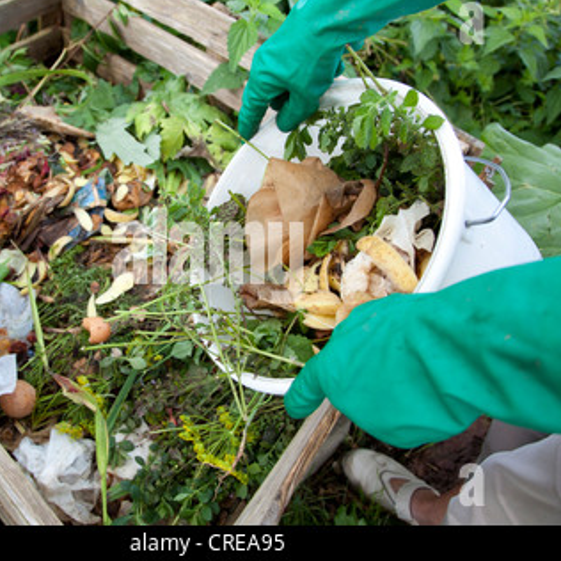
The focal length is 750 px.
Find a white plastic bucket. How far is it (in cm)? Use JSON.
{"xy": [455, 240], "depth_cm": 62.3}
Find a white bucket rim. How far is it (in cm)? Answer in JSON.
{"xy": [448, 217], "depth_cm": 62.4}
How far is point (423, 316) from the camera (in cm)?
57.8
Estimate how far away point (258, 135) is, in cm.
84.7
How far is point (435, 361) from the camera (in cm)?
57.2
